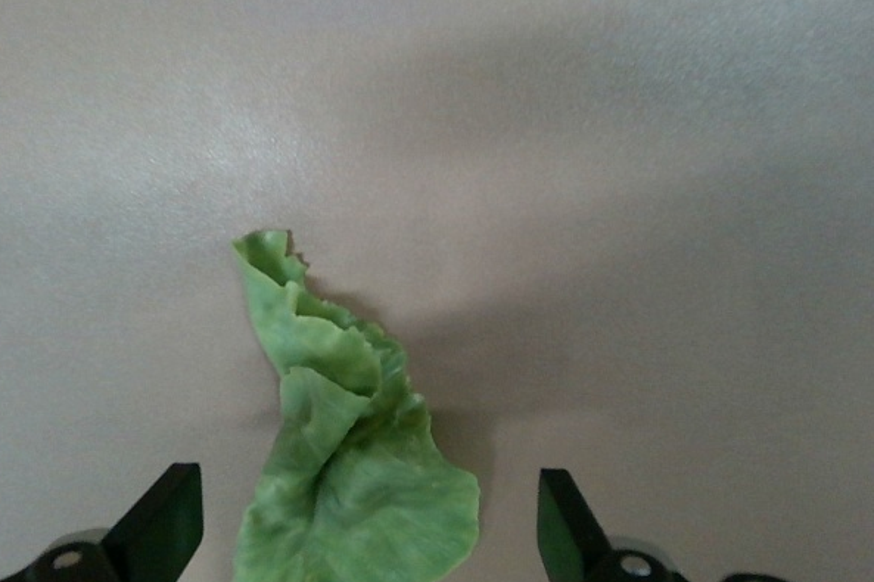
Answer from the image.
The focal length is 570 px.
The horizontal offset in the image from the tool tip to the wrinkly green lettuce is 0.5 centimetres to the left.
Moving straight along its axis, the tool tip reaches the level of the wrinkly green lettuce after 2.4 centimetres.
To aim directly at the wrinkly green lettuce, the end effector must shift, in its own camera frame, down.
